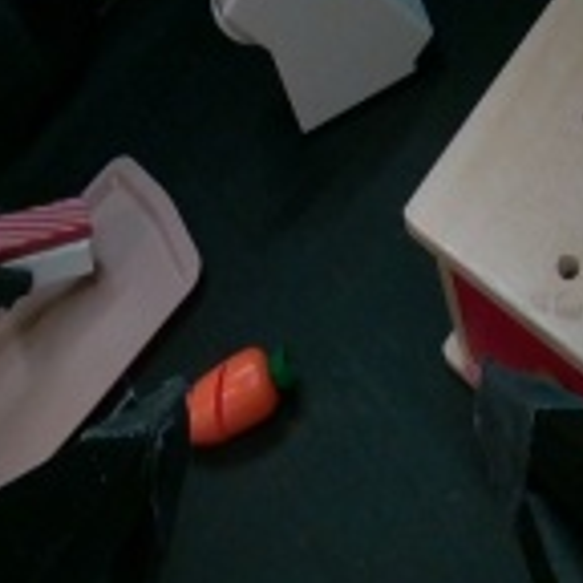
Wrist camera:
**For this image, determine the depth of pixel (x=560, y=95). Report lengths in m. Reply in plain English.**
It's 0.279 m away.

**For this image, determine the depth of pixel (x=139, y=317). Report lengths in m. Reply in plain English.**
It's 0.472 m away.

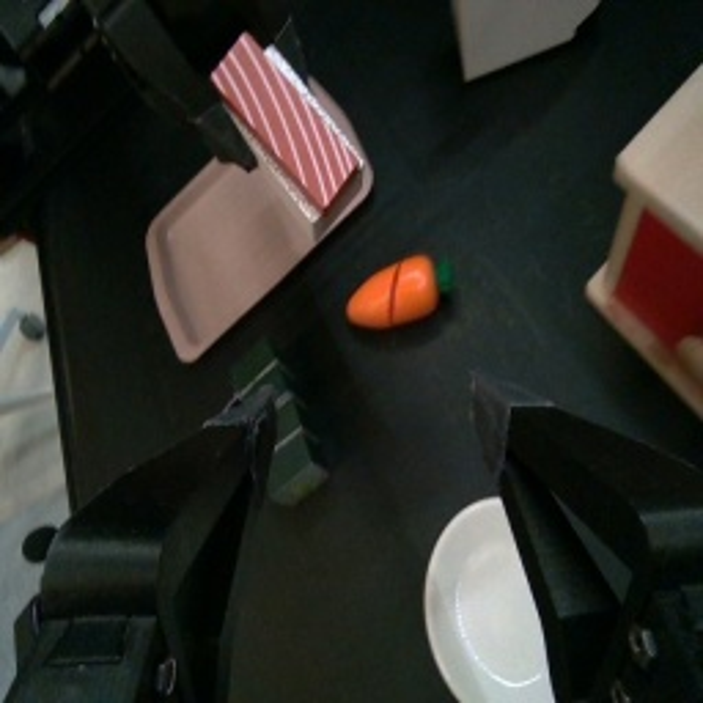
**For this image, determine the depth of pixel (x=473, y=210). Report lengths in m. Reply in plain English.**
It's 0.347 m away.

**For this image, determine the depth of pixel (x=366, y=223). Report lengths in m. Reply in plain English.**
It's 0.379 m away.

